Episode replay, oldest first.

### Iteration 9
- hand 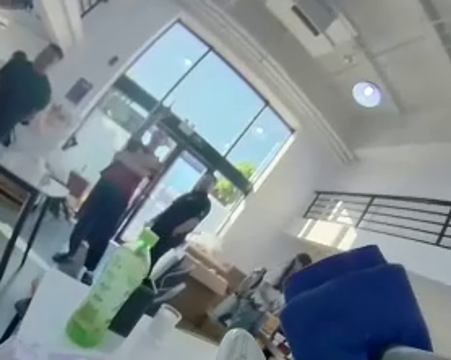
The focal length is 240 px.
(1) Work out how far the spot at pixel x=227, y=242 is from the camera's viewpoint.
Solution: It's roughly 4.85 meters from the lens.

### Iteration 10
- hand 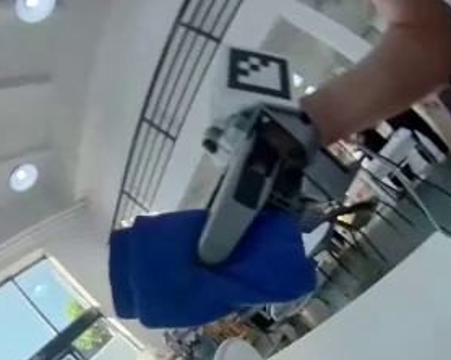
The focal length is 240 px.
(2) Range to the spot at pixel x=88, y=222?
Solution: Around 5.42 meters.
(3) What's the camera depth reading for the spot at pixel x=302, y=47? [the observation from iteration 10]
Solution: The depth is 3.27 meters.
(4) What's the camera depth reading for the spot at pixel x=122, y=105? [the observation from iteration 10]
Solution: About 4.12 meters.
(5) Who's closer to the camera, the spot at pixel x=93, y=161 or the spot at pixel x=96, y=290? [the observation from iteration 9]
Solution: The spot at pixel x=96, y=290 is nearer.
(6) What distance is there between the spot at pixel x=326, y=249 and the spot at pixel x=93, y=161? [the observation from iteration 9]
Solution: About 4.48 meters, straight-line.
